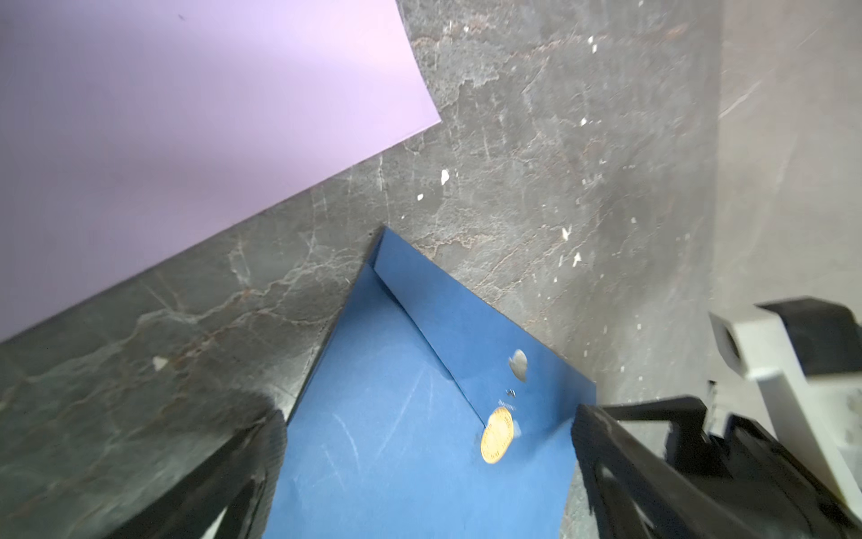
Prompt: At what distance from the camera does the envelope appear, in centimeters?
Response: 12.1 cm

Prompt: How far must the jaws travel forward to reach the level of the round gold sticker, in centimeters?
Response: 4.5 cm

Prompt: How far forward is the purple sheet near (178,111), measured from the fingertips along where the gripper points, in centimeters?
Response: 2.2 cm

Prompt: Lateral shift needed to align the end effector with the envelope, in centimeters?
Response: 1.7 cm left

